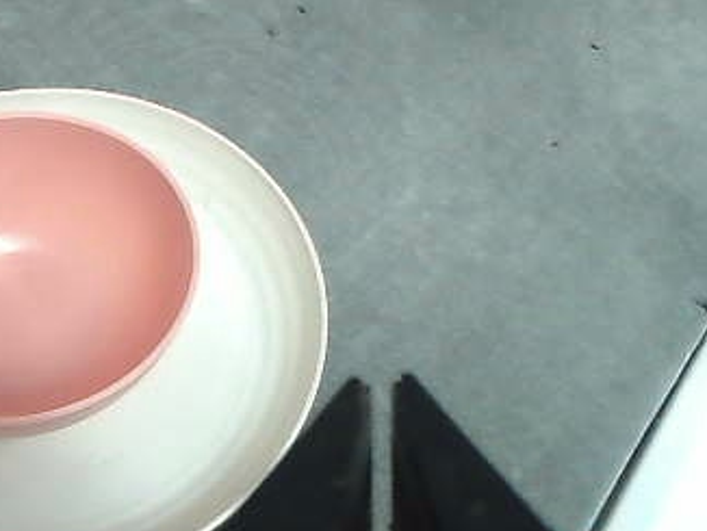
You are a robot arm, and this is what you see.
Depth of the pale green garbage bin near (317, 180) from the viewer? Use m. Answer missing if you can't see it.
missing
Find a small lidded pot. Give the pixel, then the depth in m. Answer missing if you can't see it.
missing
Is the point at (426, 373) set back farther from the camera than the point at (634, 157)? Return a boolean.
false
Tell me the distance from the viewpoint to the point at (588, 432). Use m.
0.420 m
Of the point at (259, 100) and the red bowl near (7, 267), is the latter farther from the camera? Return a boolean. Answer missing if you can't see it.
false
